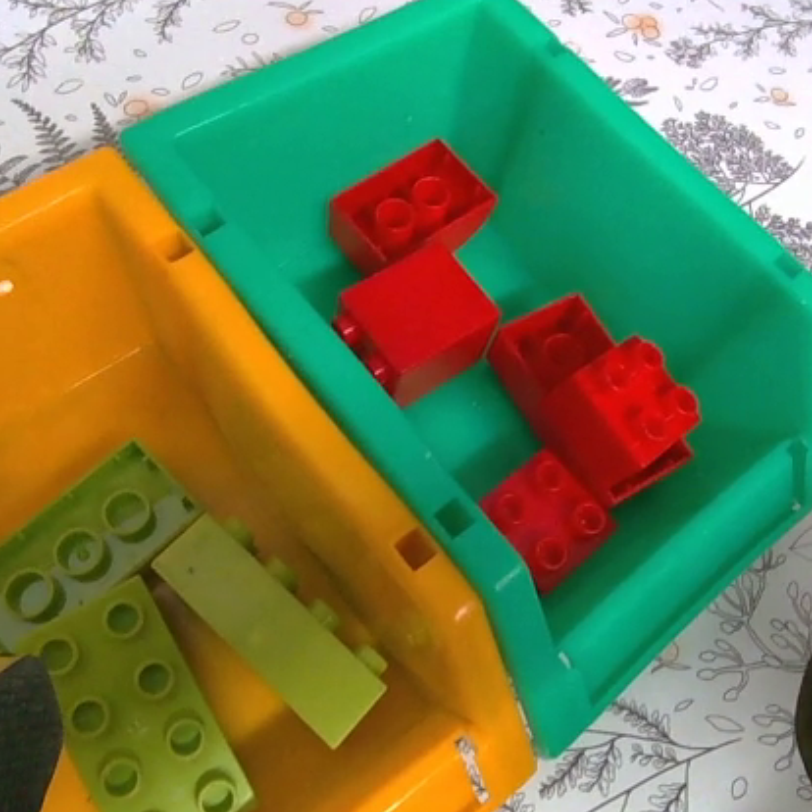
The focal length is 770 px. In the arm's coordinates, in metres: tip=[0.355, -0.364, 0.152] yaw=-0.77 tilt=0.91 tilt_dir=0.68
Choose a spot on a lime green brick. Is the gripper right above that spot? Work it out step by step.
Lime green brick: pixel (328, 683)
Going straight down, the gripper lands at: (365, 733)
Offset right in the picture ≈ -0.009 m
Offset up in the picture ≈ 0.011 m
Picture right, in the arm's axes = (cos(yaw), sin(yaw)) = (cos(-0.77), sin(-0.77)) = (0.718, -0.696)
Picture up, in the arm's axes = (-sin(yaw), cos(yaw)) = (0.696, 0.718)
Move = offset right × picture right + offset up × picture up = -0.009 × (0.718, -0.696) + 0.011 × (0.696, 0.718) = (0.001, 0.014) m
Target = tip + move = (0.355, -0.364) + (0.001, 0.014) = (0.356, -0.350) m
Length of the move = √(0.001² + 0.014²) = 0.014 m
Lined up (within 0.02 m)? 0.014 < 0.02, so yes
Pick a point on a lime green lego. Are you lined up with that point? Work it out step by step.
Lime green lego: pixel (126, 508)
Going straight down, the gripper lands at: (365, 733)
Offset right in the picture ≈ -0.066 m
Offset up in the picture ≈ 0.060 m
Picture right, in the arm's axes = (cos(yaw), sin(yaw)) = (cos(-0.77), sin(-0.77)) = (0.718, -0.696)
Picture up, in the arm's axes = (-sin(yaw), cos(yaw)) = (0.696, 0.718)
Move = offset right × picture right + offset up × picture up = -0.066 × (0.718, -0.696) + 0.060 × (0.696, 0.718) = (-0.006, 0.089) m
Target = tip + move = (0.355, -0.364) + (-0.006, 0.089) = (0.349, -0.275) m
Length of the move = √((-0.006)² + 0.089²) = 0.089 m
Lined up (within 0.02 m)? 0.089 ≥ 0.02, so no
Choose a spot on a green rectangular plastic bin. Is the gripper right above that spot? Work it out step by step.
Green rectangular plastic bin: pixel (607, 214)
Going straight down, the gripper lands at: (365, 733)
Offset right in the picture ≈ 0.069 m
Offset up in the picture ≈ 0.140 m
Picture right, in the arm's axes = (cos(yaw), sin(yaw)) = (cos(-0.77), sin(-0.77)) = (0.718, -0.696)
Picture up, in the arm's axes = (-sin(yaw), cos(yaw)) = (0.696, 0.718)
Move = offset right × picture right + offset up × picture up = 0.069 × (0.718, -0.696) + 0.140 × (0.696, 0.718) = (0.147, 0.052) m
Target = tip + move = (0.355, -0.364) + (0.147, 0.052) = (0.502, -0.312) m
Length of the move = √(0.147² + 0.052²) = 0.156 m
Lined up (within 0.02 m)? 0.156 ≥ 0.02, so no
